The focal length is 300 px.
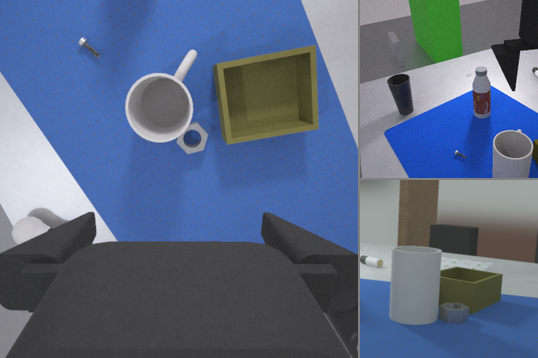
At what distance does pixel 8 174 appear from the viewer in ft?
1.46

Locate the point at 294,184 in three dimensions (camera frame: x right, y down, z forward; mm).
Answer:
(174, 8, 442)

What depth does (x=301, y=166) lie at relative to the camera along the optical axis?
43.4 cm

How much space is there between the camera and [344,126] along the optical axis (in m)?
0.41

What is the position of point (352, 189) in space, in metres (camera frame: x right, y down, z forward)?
(0.260, 0.015, 0.443)

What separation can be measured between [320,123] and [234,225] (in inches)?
7.64

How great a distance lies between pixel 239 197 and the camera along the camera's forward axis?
0.45 metres

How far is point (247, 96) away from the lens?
0.40 metres

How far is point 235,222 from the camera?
0.46m

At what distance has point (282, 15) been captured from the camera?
37.5cm

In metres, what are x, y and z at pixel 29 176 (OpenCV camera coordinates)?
(-0.225, -0.003, 0.446)

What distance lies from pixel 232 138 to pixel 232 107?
0.06 metres

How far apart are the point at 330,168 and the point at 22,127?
451 millimetres

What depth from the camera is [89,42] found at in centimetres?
38.8

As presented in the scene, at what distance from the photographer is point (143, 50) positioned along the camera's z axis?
0.39m
